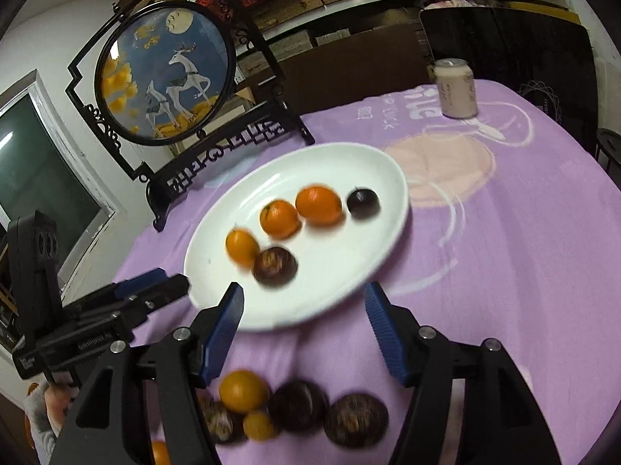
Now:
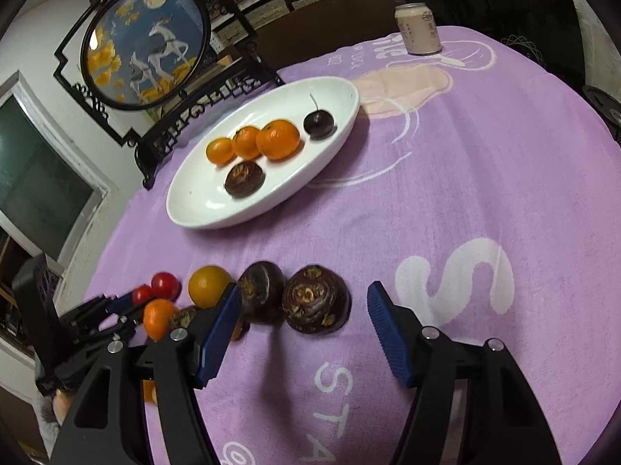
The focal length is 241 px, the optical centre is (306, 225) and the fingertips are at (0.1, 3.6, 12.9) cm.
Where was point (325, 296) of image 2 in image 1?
[370, 424]
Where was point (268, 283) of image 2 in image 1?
[311, 404]
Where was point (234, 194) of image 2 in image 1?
[263, 283]
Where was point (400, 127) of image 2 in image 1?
[445, 225]
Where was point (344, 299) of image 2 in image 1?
[386, 424]
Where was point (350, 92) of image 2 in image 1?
[395, 175]
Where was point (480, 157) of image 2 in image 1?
[524, 272]
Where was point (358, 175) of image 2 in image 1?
[401, 281]
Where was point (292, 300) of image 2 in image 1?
[336, 424]
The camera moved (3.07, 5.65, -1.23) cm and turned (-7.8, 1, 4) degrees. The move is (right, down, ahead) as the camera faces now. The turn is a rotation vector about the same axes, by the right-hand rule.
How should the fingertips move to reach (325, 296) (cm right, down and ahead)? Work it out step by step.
Same point in image 1: (370, 424)
Lens distortion: too large to triangulate
Depth by eye ≈ 12.3 cm
Right of the camera ≈ 1.0 cm
Down from the camera ≈ 3.8 cm
Offset = (right, down, depth) − fingertips = (1.0, 3.8, 12.3) − (0.1, 3.6, 12.9) = (0.9, 0.2, -0.6) cm
Between the fingers? yes
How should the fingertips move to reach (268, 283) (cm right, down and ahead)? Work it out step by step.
Same point in image 1: (311, 404)
Lens distortion: too large to triangulate
Depth by eye ≈ 13.9 cm
Right of the camera ≈ -2.2 cm
Down from the camera ≈ 3.5 cm
Offset = (right, down, depth) − fingertips = (-2.2, 3.5, 13.9) − (0.1, 3.6, 12.9) = (-2.3, -0.1, 1.0) cm
Between the fingers? maybe
